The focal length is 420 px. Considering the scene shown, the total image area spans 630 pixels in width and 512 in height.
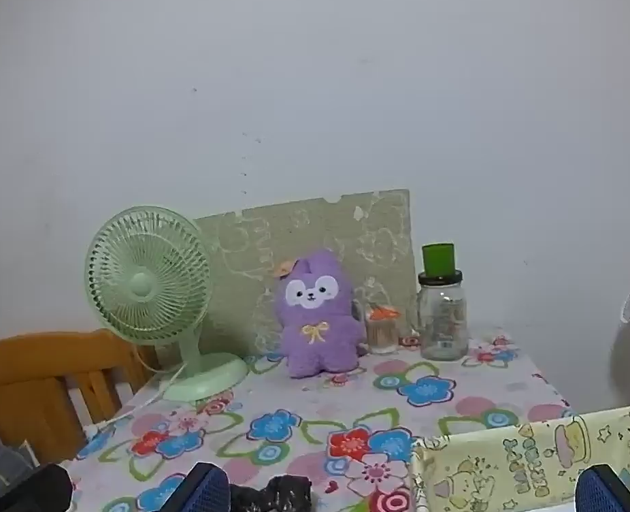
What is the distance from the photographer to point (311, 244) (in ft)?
2.60

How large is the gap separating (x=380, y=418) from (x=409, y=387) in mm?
88

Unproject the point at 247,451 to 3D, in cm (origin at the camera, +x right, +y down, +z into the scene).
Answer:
(-9.1, 23.4, 47.4)

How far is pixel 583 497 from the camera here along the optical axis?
80mm

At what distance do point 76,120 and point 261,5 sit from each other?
45.4cm

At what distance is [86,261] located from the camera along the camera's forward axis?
1.952 ft

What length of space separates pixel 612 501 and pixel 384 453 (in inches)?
15.35

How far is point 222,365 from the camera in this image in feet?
2.38

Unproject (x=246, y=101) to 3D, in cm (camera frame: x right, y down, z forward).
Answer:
(-14.0, -29.8, 76.5)

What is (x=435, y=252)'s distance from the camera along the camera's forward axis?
634 millimetres

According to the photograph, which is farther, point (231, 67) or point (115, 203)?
point (115, 203)

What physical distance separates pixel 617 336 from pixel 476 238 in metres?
0.41

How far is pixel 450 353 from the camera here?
636mm

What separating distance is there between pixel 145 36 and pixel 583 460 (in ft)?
3.31

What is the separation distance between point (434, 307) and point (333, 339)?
17.1 cm

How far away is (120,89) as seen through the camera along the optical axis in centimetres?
78.3

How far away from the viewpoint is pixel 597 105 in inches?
26.66

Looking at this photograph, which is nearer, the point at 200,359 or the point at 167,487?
the point at 167,487

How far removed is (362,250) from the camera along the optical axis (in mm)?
782

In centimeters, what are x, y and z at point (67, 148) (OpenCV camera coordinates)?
(-56.4, -27.0, 81.1)
